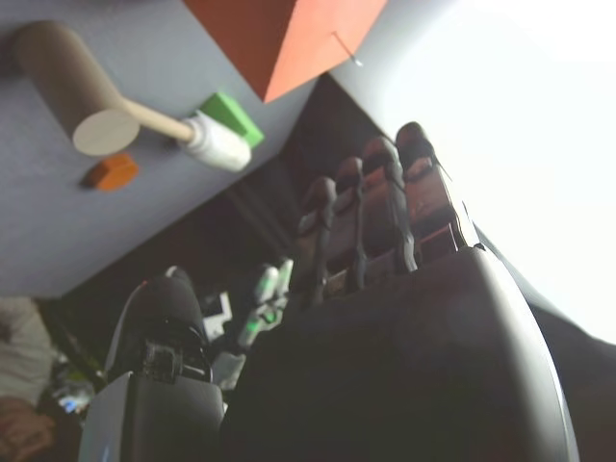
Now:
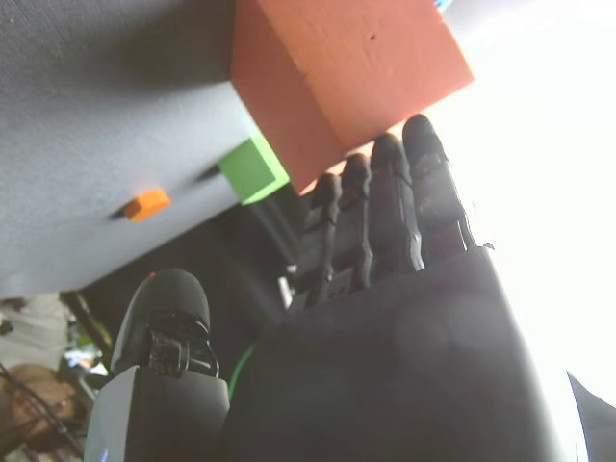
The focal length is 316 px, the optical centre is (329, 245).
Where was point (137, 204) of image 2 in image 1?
[102, 167]
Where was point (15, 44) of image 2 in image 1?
out of view
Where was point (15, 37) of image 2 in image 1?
out of view
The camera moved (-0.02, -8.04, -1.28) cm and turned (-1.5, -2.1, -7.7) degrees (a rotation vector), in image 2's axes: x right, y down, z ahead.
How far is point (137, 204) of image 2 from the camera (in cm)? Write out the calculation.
Same point in image 1: (102, 167)
Lens distortion: small
Corrected for the turn = (102, 167) rotated by (1.5, 2.1, 7.7) degrees = (130, 132)
Shift in y = 132 - 204 = -72 px
Pixels from centre = 132 - 245 = -113 px
Depth = (focal length * move down - pixels from centre * move ahead) / shift = (316 * (-8.04) - (-113) * (-1.28)) / (-72) = (-2540.64 - 144.64) / (-72) = -2685.28 / (-72) = 37.3 cm
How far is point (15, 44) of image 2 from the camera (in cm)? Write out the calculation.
Same point in image 1: out of view, so can't triangulate
Depth by eye ≈ 12.5 cm
